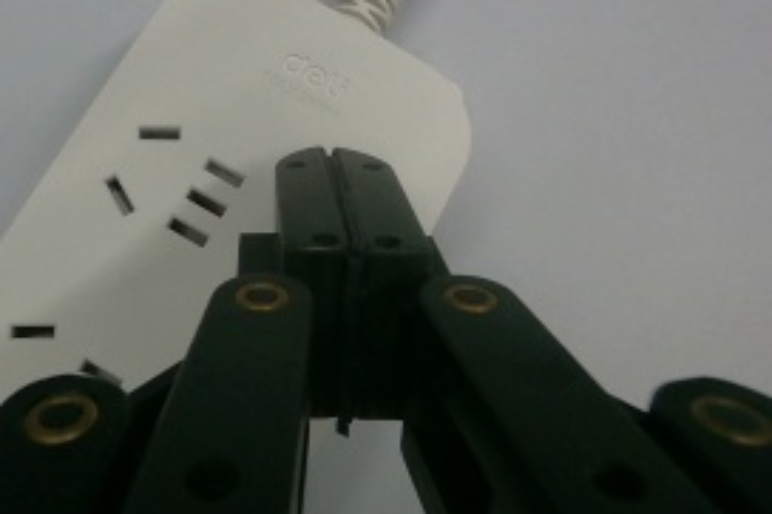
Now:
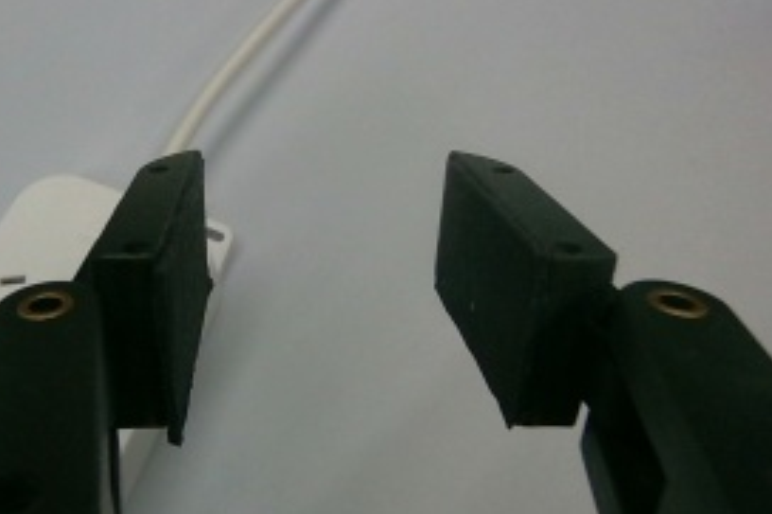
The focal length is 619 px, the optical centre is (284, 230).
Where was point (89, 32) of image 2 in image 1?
out of view
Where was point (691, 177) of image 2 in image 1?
out of view
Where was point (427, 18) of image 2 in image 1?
out of view
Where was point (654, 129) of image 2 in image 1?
out of view
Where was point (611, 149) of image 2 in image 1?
out of view
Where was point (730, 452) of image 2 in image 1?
on the gripper
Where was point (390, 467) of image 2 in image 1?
hidden
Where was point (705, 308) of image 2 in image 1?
on the gripper
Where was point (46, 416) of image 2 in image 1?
on the gripper
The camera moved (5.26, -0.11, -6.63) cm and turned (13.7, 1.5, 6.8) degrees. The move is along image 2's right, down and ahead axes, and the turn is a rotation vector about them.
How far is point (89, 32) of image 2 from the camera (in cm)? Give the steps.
In image 1: out of view, so can't triangulate
Estimated depth: about 26.1 cm
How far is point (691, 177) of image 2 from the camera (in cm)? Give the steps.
In image 1: out of view, so can't triangulate
Estimated depth: about 24.4 cm
